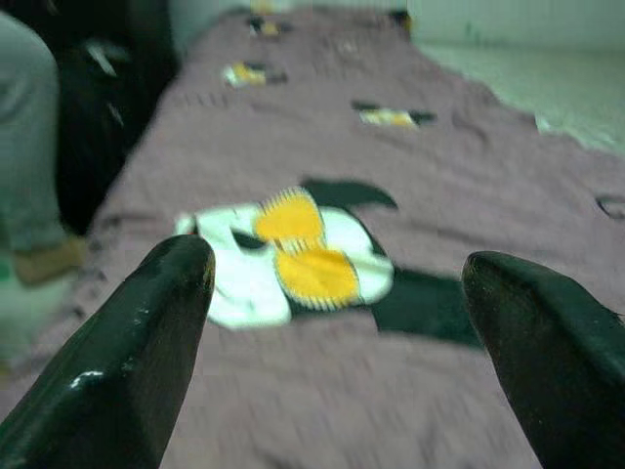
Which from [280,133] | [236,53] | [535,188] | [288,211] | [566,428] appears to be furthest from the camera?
[236,53]

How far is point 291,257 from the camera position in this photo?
12.81 inches

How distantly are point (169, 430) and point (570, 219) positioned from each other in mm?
441

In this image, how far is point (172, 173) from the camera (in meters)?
0.453

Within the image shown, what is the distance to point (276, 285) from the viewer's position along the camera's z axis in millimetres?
296

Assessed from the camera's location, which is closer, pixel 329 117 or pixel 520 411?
pixel 520 411

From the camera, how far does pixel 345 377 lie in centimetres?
21.1

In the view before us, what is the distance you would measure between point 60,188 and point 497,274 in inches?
41.33

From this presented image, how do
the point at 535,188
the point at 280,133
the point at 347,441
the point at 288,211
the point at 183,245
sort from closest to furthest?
the point at 183,245 < the point at 347,441 < the point at 288,211 < the point at 535,188 < the point at 280,133

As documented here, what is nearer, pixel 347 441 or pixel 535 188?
pixel 347 441

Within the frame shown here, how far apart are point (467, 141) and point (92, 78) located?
0.818 meters

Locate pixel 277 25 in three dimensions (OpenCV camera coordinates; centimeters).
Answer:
(-10.2, -59.7, 114.0)

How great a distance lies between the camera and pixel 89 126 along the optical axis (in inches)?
34.37

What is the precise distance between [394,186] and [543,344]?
0.382m

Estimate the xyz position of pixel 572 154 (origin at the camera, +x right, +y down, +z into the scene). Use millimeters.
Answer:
(348, -105, 527)

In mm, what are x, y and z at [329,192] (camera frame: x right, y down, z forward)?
(17, -42, 418)

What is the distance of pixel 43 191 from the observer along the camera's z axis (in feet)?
2.623

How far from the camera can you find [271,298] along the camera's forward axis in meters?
0.286

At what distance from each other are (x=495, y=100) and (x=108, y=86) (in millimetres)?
851

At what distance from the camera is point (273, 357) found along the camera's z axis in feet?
0.743

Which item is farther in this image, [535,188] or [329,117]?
[329,117]

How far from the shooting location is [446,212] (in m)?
0.398

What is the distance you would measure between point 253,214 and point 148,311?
0.318 metres
